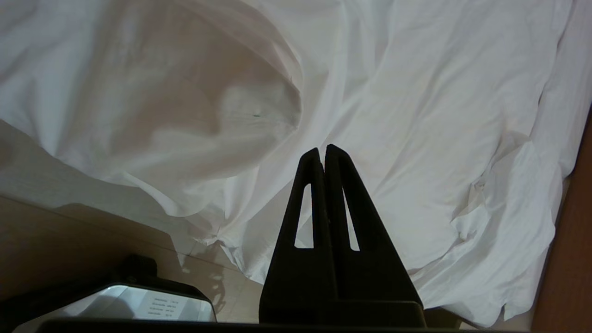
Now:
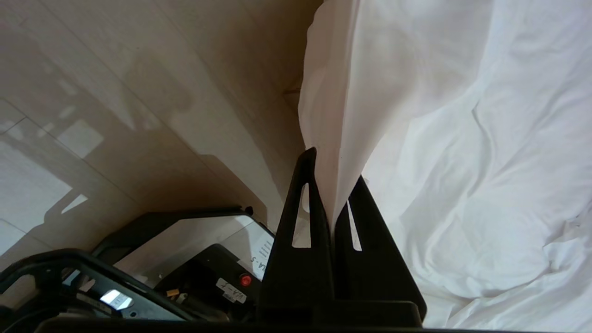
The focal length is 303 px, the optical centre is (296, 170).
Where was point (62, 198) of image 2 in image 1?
out of view
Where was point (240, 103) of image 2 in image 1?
hidden
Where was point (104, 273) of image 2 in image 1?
out of view
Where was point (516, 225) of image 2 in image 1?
[417, 220]
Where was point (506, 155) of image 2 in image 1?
[386, 165]
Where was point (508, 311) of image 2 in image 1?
[425, 285]
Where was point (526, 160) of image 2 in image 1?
[412, 158]
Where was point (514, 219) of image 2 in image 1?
[413, 216]
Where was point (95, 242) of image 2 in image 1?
out of view
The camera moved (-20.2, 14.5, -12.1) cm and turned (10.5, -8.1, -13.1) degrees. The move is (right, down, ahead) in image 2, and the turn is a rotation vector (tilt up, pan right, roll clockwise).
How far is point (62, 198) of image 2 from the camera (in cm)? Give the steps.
In image 1: out of view, so can't triangulate
Depth by eye ≈ 74.2 cm
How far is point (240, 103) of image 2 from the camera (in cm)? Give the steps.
In image 1: hidden, so can't triangulate
Depth by eye ≈ 88.4 cm
